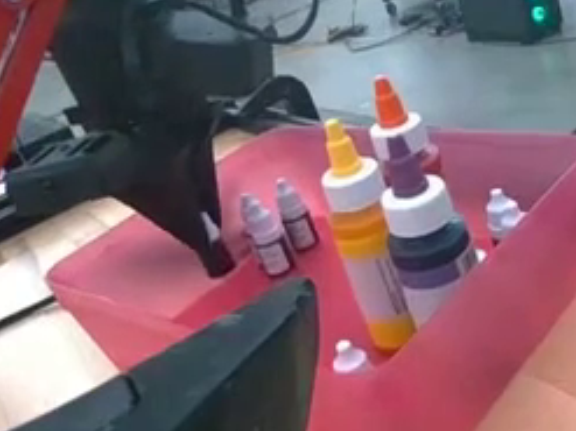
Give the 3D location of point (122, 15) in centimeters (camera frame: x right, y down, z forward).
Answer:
(-7.8, -9.9, 39.7)

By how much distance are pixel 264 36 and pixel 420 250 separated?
0.171 metres

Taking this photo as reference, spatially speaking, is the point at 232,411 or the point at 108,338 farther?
the point at 108,338

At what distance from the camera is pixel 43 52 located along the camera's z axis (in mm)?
291

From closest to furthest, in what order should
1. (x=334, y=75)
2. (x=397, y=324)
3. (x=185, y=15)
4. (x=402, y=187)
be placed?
(x=402, y=187) < (x=397, y=324) < (x=185, y=15) < (x=334, y=75)

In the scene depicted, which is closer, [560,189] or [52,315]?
[560,189]

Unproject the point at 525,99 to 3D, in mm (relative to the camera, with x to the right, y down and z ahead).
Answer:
(790, -391, 2418)

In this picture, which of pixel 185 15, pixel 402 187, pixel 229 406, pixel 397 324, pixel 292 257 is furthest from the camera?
pixel 292 257

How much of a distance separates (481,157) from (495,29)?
2804 millimetres

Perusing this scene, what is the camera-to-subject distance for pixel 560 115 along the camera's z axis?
2.211 m

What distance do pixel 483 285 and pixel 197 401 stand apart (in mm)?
239

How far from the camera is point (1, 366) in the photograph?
53.7 centimetres

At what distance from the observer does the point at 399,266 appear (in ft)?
1.039

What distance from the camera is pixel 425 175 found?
12.18 inches

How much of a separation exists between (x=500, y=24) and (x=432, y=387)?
2.930 metres

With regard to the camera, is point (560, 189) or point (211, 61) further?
point (211, 61)

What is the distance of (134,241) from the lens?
48.0 centimetres

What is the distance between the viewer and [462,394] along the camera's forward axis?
299 millimetres

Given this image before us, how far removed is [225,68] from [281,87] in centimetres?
35.7

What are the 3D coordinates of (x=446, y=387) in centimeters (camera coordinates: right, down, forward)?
(6.2, 6.7, 29.0)

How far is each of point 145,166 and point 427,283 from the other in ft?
0.498

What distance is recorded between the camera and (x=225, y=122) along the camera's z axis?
792 millimetres

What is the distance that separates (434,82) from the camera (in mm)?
2866
